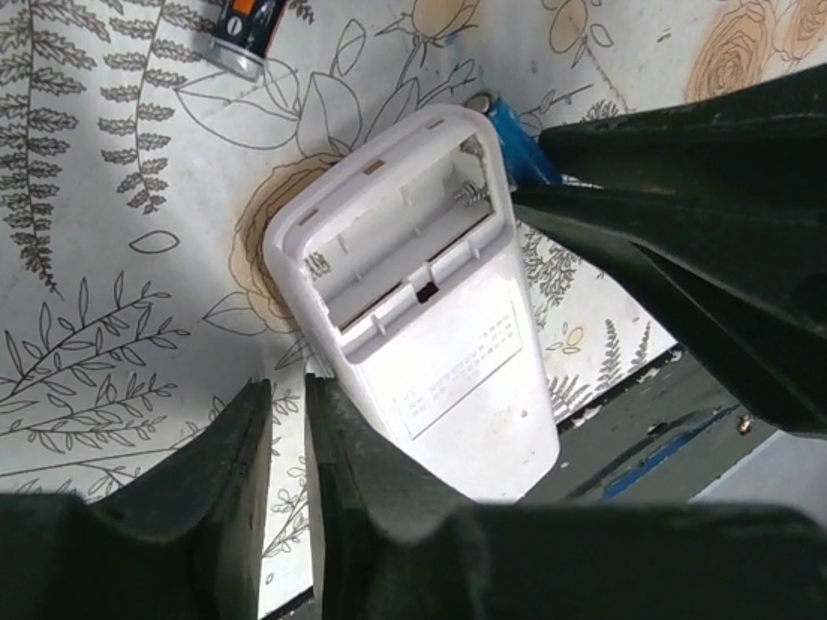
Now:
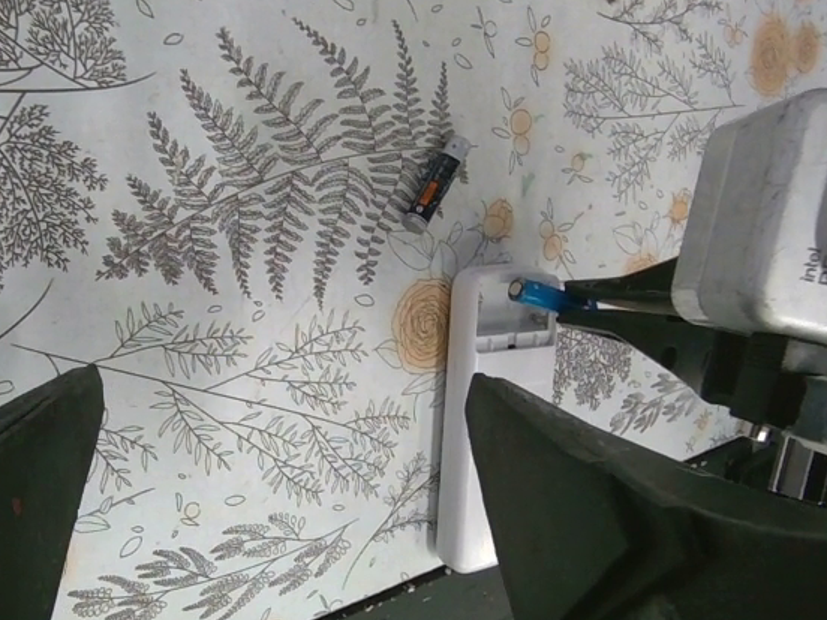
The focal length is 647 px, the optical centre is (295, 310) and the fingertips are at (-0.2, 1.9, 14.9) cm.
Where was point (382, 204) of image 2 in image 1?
[147, 25]
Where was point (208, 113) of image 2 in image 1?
out of view
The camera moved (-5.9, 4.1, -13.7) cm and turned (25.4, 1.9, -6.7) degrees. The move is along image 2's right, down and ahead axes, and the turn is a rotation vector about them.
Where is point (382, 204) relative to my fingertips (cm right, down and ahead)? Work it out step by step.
Same point in image 1: (147, 25)
Lens distortion: small
With the camera's turn undone = (147, 25) rotated by (-25.4, -1.9, 6.7) degrees = (154, 312)
Parallax in x = 154 - 382 = -228 px
Pixels from centre = 154 - 295 = -141 px
Depth = (focal length * move right - pixels from centre * move ahead) / parallax = (647 * (-5.9) - (-141) * (-13.7)) / (-228) = (-3817.3 - 1931.7) / (-228) = -5749 / (-228) = 25.2 cm
Right of the camera = (x - centre x) * depth / focal length = (382 - 295) * 25.2 / 647 = 3.4 cm
Down from the camera = (y - centre y) * depth / focal length = (204 - 310) * 25.2 / 647 = -4.1 cm
Offset = (right, down, depth) - fingertips = (3.4, -4.1, 25.2) - (-0.2, 1.9, 14.9) = (3.6, -6.0, 10.3) cm
Is that point where the fingertips would close? no
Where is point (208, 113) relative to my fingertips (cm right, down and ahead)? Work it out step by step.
Same point in image 1: out of view, so can't triangulate
Estimated depth ≈ 21.2 cm
Right of the camera = (x - centre x) * depth / focal length = (208 - 295) * 21.2 / 647 = -2.9 cm
Down from the camera = (y - centre y) * depth / focal length = (113 - 310) * 21.2 / 647 = -6.5 cm
Offset = (right, down, depth) - fingertips = (-2.9, -6.5, 21.2) - (-0.2, 1.9, 14.9) = (-2.7, -8.4, 6.3) cm
Is that point where the fingertips would close? no
